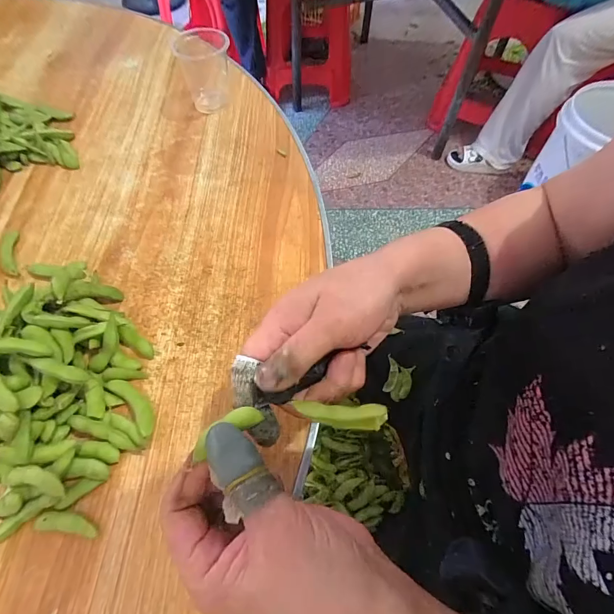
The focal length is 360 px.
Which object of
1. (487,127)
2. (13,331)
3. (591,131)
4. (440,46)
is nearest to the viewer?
(13,331)

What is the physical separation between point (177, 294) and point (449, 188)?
52.10 inches

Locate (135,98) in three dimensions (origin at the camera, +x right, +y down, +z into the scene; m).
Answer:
(-0.224, -0.269, 0.462)

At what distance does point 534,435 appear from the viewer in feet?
0.767

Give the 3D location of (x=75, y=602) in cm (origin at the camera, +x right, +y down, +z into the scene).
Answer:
(-14.2, 18.1, 20.5)

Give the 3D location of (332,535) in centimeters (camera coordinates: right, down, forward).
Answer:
(1.2, 10.6, 16.4)

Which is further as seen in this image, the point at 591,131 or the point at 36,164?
the point at 591,131

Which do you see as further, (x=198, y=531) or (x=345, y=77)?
(x=345, y=77)

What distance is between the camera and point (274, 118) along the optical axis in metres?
0.443

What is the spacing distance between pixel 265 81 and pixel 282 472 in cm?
187.2

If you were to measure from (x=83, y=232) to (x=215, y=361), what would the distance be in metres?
0.201

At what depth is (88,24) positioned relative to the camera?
1.741ft

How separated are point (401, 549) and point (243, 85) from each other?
0.596 meters

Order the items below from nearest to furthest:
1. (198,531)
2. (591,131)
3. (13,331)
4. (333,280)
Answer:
(198,531) → (333,280) → (13,331) → (591,131)

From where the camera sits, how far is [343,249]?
124.6 cm

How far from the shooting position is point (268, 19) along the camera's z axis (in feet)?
5.556

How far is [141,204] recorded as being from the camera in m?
0.370

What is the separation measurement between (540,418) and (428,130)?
160.0cm

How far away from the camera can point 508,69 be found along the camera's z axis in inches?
65.29

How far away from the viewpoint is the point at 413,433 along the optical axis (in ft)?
1.490

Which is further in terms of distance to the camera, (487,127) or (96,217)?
(487,127)

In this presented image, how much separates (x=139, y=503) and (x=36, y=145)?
397 millimetres

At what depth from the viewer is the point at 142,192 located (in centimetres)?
37.7
